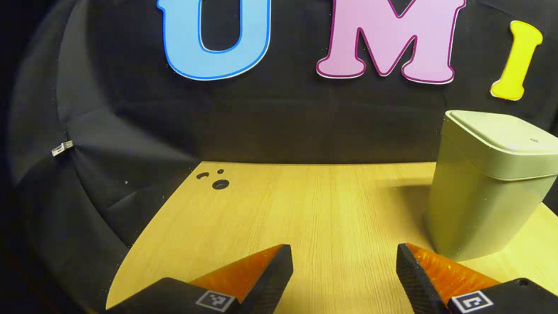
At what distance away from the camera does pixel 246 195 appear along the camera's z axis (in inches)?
24.58

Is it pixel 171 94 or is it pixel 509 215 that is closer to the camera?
pixel 509 215

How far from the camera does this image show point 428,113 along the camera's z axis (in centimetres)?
47.1

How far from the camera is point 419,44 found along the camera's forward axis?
14.79 inches

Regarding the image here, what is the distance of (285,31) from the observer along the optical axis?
42.4cm

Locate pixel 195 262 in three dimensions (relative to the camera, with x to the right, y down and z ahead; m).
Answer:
(-0.191, 0.244, 0.411)

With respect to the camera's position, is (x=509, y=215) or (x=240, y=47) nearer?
(x=509, y=215)

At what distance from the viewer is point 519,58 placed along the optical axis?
0.917ft

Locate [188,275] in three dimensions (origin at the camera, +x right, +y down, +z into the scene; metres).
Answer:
(-0.200, 0.263, 0.379)

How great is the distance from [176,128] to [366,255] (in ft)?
2.050

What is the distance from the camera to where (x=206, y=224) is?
521mm

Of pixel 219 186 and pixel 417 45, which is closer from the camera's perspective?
pixel 417 45

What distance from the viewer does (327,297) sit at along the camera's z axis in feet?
1.040

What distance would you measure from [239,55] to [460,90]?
1.742 ft

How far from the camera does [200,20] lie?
0.417 m

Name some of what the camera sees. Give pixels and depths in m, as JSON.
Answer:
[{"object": "wooden desktop", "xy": [326, 218], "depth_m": 0.506}, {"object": "black cloth wall", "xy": [283, 119], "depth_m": 0.590}]

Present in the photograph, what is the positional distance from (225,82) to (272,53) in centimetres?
13.8

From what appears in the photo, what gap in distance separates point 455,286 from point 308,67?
0.503 metres
